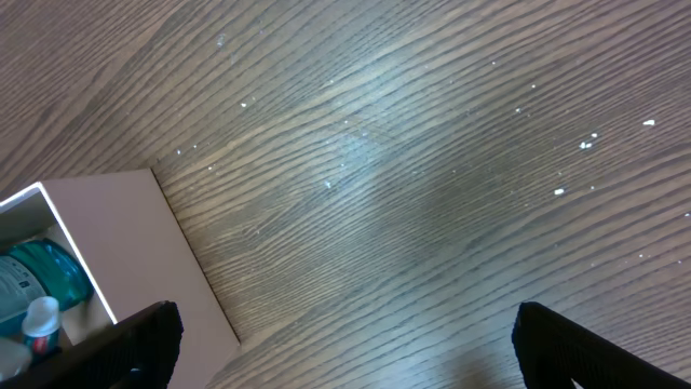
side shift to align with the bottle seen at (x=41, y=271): left by 10.9 in
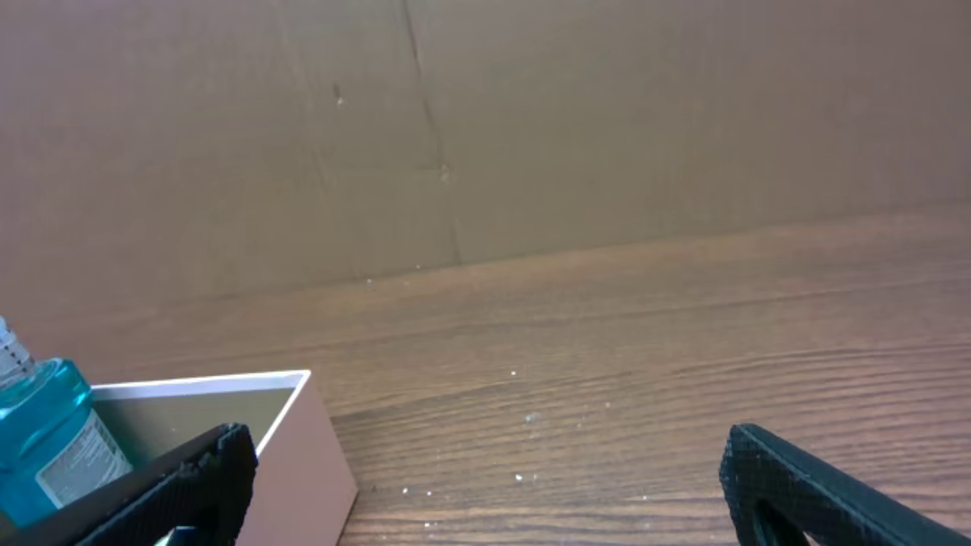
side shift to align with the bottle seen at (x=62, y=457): left by 9.1 in
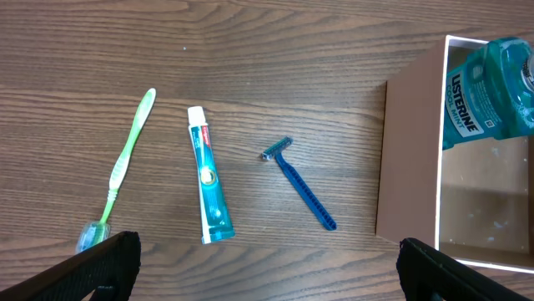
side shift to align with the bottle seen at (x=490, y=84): right by 6.7 in
